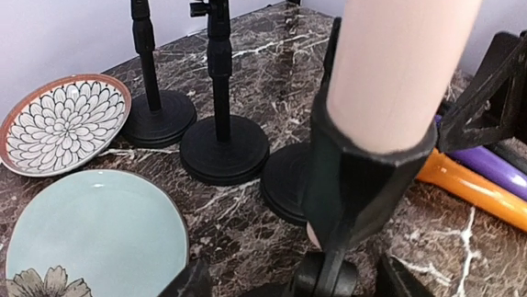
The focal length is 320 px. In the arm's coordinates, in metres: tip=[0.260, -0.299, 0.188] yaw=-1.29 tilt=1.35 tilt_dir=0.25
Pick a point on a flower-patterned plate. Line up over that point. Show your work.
Flower-patterned plate: pixel (66, 121)
Where the gripper would land: (293, 275)
Gap right in the picture: about -0.301 m
Gap up in the picture: about 0.246 m
Picture right, in the arm's axes = (cos(yaw), sin(yaw)) = (cos(-1.29), sin(-1.29)) = (0.277, -0.961)
Picture up, in the arm's axes = (-sin(yaw), cos(yaw)) = (0.961, 0.277)
Move = gap right * picture right + gap up * picture up = -0.301 * (0.277, -0.961) + 0.246 * (0.961, 0.277) = (0.153, 0.357) m
Goal = tip + move = (0.260, -0.299) + (0.153, 0.357) = (0.413, 0.058) m
Distance to move = sqrt(0.153^2 + 0.357^2) = 0.388 m
Lined up before moving (within 0.02 m)? 0.388 >= 0.02, so no
